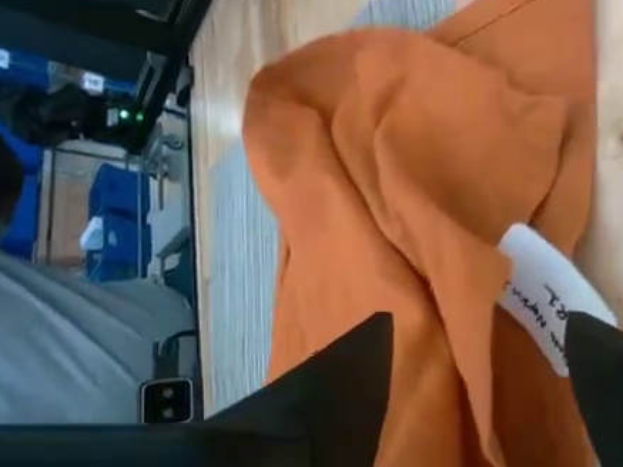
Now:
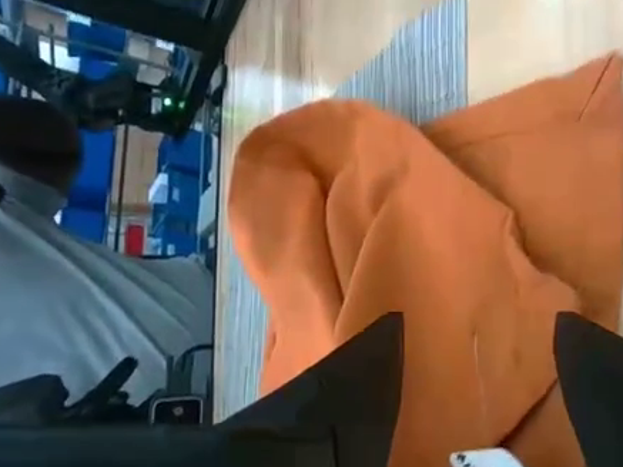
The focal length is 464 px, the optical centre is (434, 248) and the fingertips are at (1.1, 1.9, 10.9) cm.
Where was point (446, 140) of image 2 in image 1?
[444, 39]
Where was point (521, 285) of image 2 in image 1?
[518, 118]
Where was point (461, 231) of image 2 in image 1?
[464, 98]
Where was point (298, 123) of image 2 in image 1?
[305, 57]
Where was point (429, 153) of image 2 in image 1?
[432, 47]
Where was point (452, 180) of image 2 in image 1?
[454, 62]
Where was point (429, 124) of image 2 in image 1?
[427, 32]
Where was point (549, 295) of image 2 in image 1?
[541, 116]
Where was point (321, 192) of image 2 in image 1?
[324, 123]
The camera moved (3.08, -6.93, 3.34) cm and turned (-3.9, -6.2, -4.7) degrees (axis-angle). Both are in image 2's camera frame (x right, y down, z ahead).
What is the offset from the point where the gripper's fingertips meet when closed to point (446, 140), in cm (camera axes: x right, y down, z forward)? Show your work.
In image 1: (444, 39)
Lens distortion: small
Corrected for the turn = (444, 39) rotated by (3.9, 6.2, 4.7) degrees = (515, 1)
Parallax in y = 1 - 140 = -139 px
Pixels from centre = 1 - 248 = -247 px
Depth = (focal length · move down - pixels from centre · move ahead) / parallax = (464 · (-6.93) - (-247) · 3.34) / (-139) = (-3215.52 - (-824.98)) / (-139) = -2390.54 / (-139) = 17.2 cm
Right of the camera = (x - centre x) · depth / focal length = (446 - 434) · 17.2 / 464 = 0.4 cm
Down from the camera = (y - centre y) · depth / focal length = (140 - 248) · 17.2 / 464 = -4.0 cm
Offset = (right, down, depth) - fingertips = (0.4, -4.0, 17.2) - (1.1, 1.9, 10.9) = (-0.7, -5.9, 6.3) cm
Between the fingers? no
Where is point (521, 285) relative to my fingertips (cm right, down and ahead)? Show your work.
In image 1: (518, 118)
Lens distortion: small
Corrected for the turn = (518, 118) rotated by (3.9, 6.2, 4.7) degrees = (586, 89)
Parallax in y = 89 - 285 = -196 px
Pixels from centre = 89 - 248 = -159 px
Depth = (focal length · move down - pixels from centre · move ahead) / parallax = (464 · (-6.93) - (-159) · 3.34) / (-196) = (-3215.52 - (-531.06)) / (-196) = -2684.46 / (-196) = 13.7 cm
Right of the camera = (x - centre x) · depth / focal length = (521 - 434) · 13.7 / 464 = 2.6 cm
Down from the camera = (y - centre y) · depth / focal length = (285 - 248) · 13.7 / 464 = 1.1 cm
Offset = (right, down, depth) - fingertips = (2.6, 1.1, 13.7) - (1.1, 1.9, 10.9) = (1.5, -0.8, 2.8) cm
Between the fingers? no
